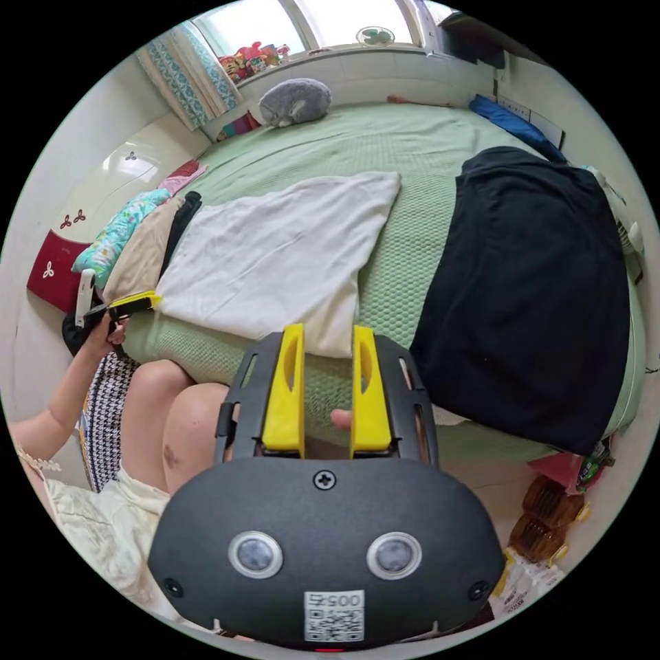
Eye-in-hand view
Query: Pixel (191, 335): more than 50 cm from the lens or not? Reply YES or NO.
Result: NO.
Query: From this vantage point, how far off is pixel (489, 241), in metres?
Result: 0.141 m.
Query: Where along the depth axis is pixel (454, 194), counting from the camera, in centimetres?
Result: 20.9 cm.
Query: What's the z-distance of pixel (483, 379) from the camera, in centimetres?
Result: 12.1 cm.
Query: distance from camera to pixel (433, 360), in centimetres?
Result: 14.1 cm.
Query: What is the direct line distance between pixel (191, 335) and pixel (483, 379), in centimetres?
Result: 38.9 cm.
